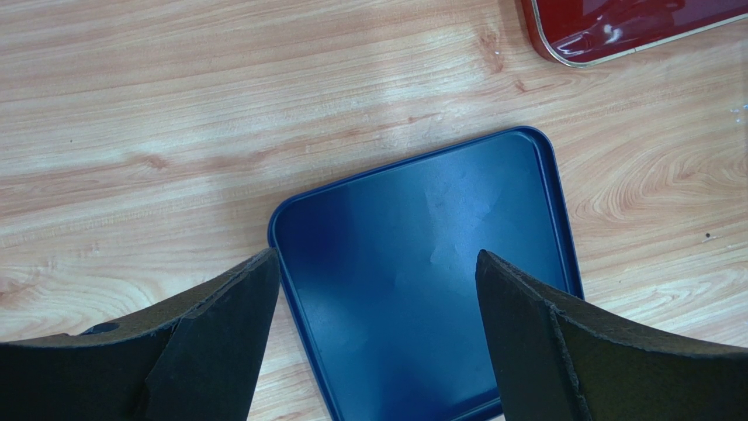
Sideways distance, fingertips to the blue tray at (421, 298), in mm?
Right: 28 millimetres.
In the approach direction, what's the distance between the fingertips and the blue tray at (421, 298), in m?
0.037 metres.
